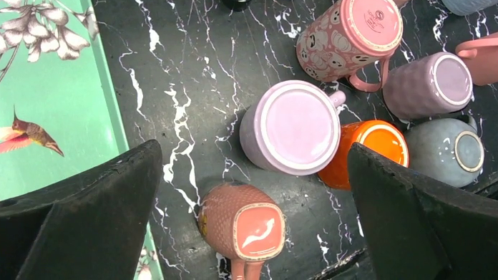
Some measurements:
Working up from the photo's lower edge, would the terracotta mug @ (242, 220) be met later than the base-up lilac mug @ (290, 122)?

No.

Turning the camera which way, right or left, would succeed in moving the pink mug @ (351, 38) toward the centre of the frame?

Right.

If the green flowered tray @ (41, 124) were pushed sideways toward the image's nearest edge, would it go left or right?

Left.

If the pink mug @ (351, 38) slides right in the image, does the sideways gap between it and the terracotta mug @ (242, 220) get smaller?

No.

